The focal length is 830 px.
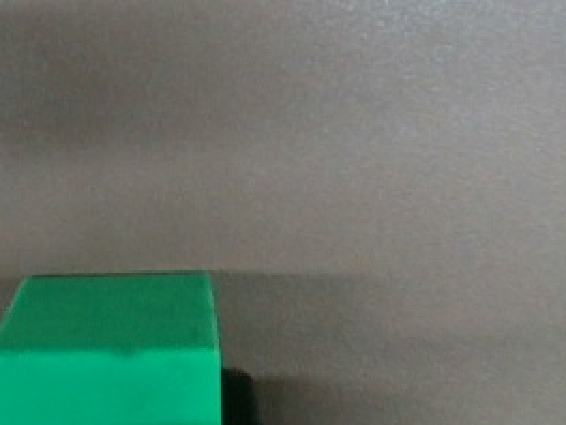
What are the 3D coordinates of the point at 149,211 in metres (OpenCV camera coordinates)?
(-0.024, 0.000, 0.147)

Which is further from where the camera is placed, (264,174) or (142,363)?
(264,174)

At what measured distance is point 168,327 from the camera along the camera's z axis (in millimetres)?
130

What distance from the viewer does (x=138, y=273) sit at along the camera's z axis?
0.493ft

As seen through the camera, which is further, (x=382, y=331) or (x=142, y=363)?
(x=382, y=331)

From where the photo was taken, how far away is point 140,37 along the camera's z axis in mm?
139

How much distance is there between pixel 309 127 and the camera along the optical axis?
14.6cm

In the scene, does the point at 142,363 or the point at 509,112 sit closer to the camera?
the point at 142,363

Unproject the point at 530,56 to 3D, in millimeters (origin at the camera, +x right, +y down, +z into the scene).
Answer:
(42, -27, 146)

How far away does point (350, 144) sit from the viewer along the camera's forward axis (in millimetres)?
147

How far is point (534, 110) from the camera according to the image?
0.489 ft

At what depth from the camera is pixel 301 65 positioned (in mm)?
143

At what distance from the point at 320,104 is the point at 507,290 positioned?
4.8 centimetres

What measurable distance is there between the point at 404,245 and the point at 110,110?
0.057m

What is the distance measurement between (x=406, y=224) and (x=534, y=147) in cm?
2.6

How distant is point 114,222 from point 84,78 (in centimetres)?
2.6

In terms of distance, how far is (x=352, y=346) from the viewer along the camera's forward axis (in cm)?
15.8

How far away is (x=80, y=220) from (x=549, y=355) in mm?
89

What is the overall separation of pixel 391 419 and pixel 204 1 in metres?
0.084

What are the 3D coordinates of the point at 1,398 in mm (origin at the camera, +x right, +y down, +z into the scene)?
(-42, 27, 122)

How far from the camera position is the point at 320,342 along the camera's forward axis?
157mm
